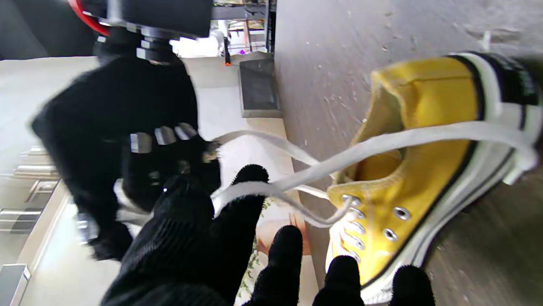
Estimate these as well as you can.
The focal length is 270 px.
Question: Next: the point at [527, 65] or the point at [180, 110], which is closer to the camera?
Answer: point at [527, 65]

Question: I want the one farther from the camera, the point at [2, 214] or the point at [431, 171].
Answer: point at [2, 214]

Question: Tell me if the point at [492, 249] is beyond 110mm from the camera. Return a boolean.
Answer: true

Question: Is it the point at [524, 94] or the point at [478, 229] that's farther from the camera?
Answer: point at [478, 229]

Question: need distance the point at [478, 229] to the point at [527, 65]
Give it in mm. Just the number.
Answer: 83

Question: need distance the point at [2, 214] to the point at [524, 94]
Give it in mm. Just the number.
Answer: 786

